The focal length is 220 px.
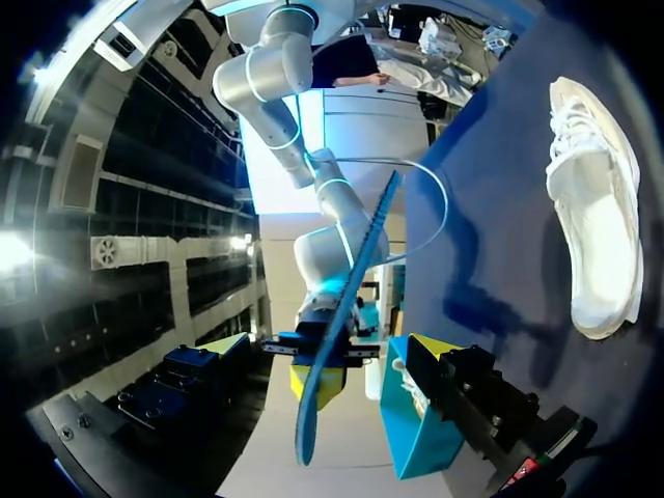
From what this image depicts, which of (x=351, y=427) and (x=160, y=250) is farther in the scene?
(x=160, y=250)

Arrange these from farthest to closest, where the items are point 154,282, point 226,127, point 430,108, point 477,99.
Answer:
1. point 226,127
2. point 154,282
3. point 430,108
4. point 477,99

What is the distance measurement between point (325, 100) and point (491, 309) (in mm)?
2394

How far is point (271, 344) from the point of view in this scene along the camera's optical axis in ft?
0.769

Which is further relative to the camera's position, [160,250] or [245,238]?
[245,238]

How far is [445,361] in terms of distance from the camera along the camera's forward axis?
69 millimetres

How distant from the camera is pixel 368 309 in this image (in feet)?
6.098

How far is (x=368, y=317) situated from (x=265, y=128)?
5.577 ft

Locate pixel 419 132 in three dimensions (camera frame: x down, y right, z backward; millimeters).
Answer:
(-1311, 967, -1955)

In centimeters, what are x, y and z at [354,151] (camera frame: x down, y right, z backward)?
(-103.9, 24.9, -205.3)

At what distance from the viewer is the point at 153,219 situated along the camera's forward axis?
3.157 meters

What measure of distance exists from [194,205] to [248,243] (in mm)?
2271

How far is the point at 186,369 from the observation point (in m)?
0.058

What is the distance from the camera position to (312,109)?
4.292ft

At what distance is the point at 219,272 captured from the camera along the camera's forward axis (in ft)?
16.886

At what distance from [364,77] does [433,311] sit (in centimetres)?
144.6

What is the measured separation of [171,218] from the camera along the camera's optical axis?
361.8 centimetres
